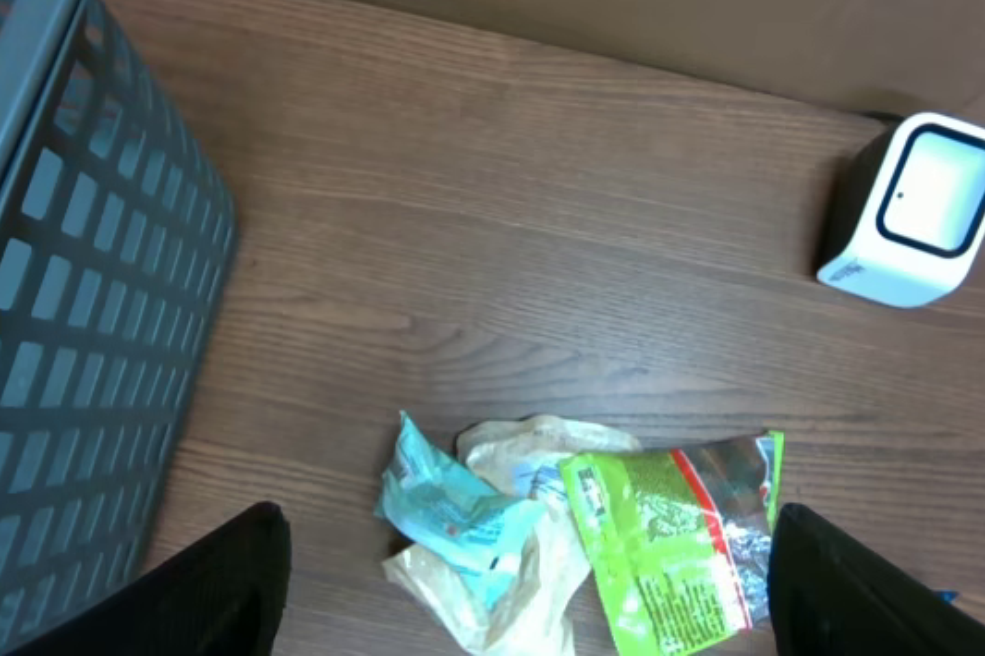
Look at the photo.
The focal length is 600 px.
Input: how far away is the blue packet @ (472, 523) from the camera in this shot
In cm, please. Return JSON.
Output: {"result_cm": 37.2}
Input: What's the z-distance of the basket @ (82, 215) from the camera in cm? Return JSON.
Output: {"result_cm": 25.1}
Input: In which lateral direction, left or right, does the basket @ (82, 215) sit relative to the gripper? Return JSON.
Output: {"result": "left"}
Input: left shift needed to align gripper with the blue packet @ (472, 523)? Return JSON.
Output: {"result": true}
